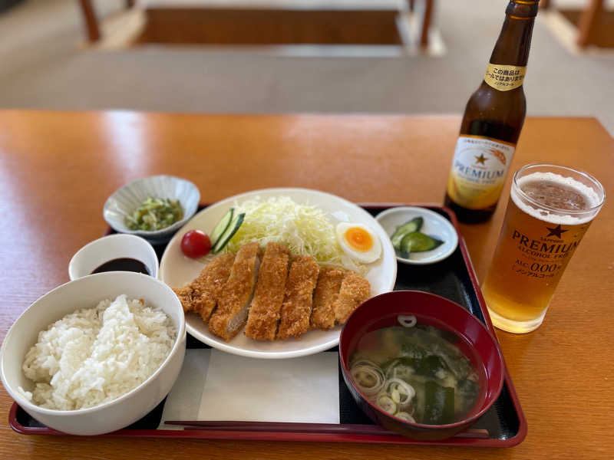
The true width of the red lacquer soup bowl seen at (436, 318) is 0.12 m.
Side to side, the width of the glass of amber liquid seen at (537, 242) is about 0.06 m.
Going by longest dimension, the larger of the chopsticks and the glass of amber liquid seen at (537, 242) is the chopsticks.
